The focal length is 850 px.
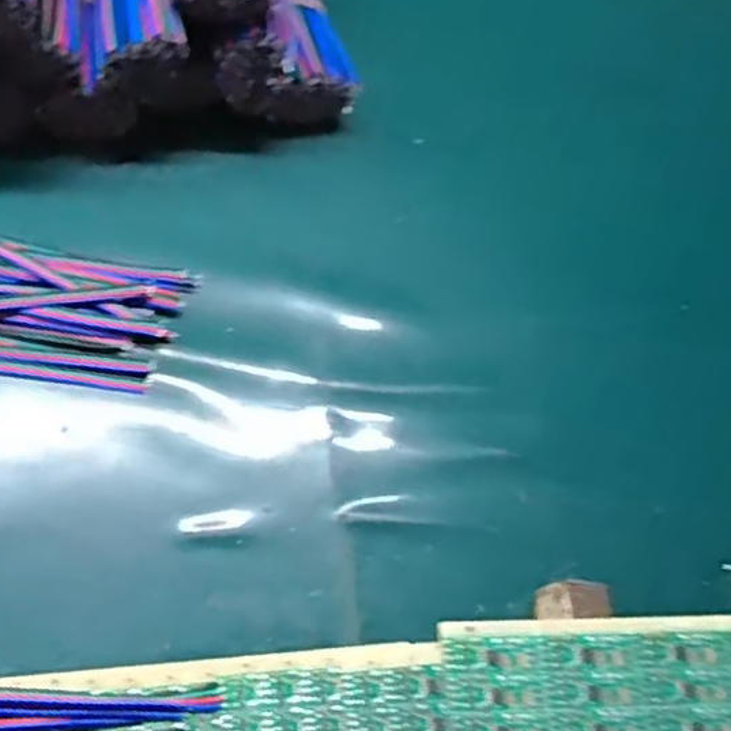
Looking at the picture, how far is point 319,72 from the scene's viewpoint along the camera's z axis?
1.296 ft

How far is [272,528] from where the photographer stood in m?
0.34

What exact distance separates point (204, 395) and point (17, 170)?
5.55 inches

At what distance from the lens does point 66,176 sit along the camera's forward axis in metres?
0.38

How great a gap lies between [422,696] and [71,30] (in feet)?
0.97

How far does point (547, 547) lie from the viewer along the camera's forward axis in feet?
1.21

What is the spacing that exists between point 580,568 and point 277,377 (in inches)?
5.83

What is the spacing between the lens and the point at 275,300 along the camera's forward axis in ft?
1.25

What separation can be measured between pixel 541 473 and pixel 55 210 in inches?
9.69

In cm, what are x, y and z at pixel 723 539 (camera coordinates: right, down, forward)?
(14.9, 7.6, 39.1)

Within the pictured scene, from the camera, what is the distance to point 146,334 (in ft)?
1.15

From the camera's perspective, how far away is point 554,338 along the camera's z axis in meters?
0.41

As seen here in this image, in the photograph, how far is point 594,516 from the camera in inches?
14.97

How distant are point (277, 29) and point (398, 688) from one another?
0.877ft

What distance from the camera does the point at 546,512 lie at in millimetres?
375

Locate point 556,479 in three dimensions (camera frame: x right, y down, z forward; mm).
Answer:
(79, 50, 382)

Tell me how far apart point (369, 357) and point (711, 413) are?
0.16m

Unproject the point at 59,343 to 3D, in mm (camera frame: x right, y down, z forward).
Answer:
(-129, -9, 343)
